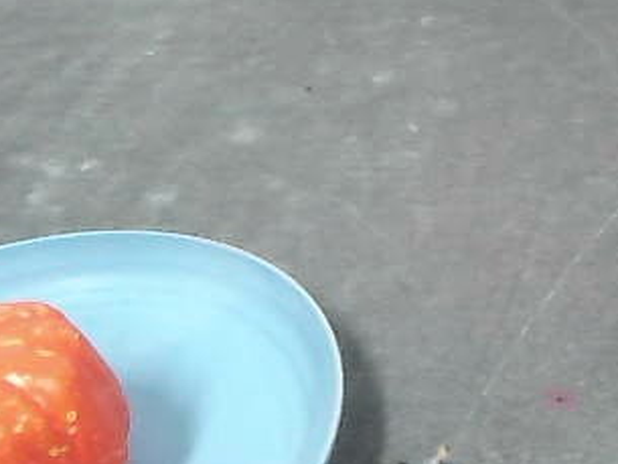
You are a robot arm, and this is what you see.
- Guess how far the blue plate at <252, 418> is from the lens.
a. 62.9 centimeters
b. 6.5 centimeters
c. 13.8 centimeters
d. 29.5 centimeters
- d.
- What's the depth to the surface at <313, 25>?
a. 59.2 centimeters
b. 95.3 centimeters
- a.
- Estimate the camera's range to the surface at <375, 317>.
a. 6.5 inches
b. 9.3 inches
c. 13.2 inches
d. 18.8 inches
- c.
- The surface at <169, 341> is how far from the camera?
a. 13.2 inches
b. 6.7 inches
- a.
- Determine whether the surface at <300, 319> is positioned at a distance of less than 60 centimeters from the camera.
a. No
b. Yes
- b.
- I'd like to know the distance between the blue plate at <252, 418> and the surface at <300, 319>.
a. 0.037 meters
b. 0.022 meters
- a.
